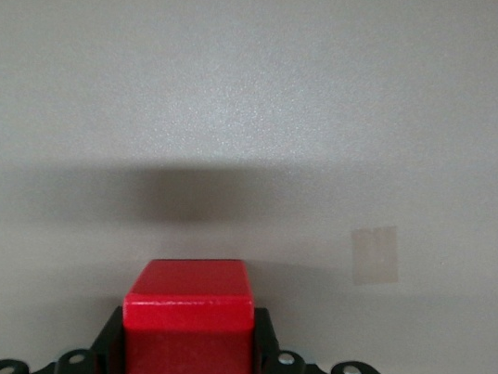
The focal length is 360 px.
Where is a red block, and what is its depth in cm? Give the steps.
Position in the image: (188, 309)
Opposite edges: (125, 334), (251, 334)
Size in the image = 251 - 125 = 126 px
Actual size ≈ 4.7 cm
Distance = focal length * actual size / size in the image = 360 * 4.7 / 126 = 13.4 cm
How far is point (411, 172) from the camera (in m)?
0.18
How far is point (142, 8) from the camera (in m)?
0.17
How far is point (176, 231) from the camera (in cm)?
17.8
